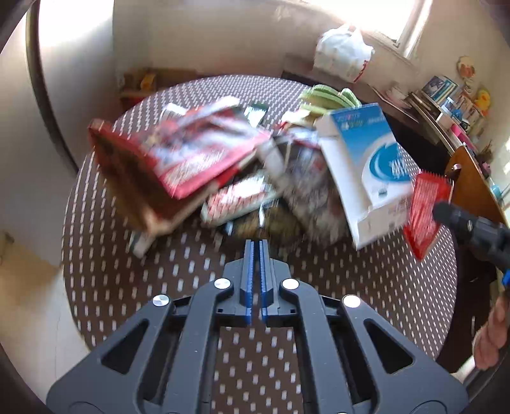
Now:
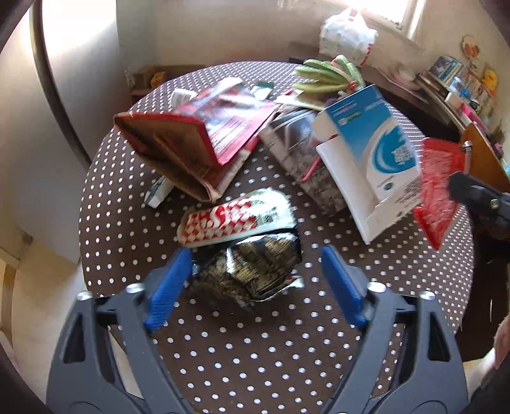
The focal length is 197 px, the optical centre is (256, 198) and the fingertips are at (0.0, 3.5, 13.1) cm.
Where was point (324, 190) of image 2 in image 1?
[320, 218]
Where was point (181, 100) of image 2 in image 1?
[169, 118]
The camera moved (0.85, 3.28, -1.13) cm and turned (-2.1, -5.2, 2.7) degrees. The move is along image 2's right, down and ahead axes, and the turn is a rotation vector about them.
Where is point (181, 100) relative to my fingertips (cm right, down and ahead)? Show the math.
Match in image 1: (169, 118)
Lens distortion: too large to triangulate
Depth by eye ≈ 22.0 cm
Right of the camera ≈ -9.8 cm
Down from the camera ≈ -12.8 cm
Offset = (right, down, depth) − fingertips = (-9.8, -12.8, 22.0) − (0.0, 3.5, 13.1) = (-9.8, -16.3, 8.9) cm
Between the fingers? no
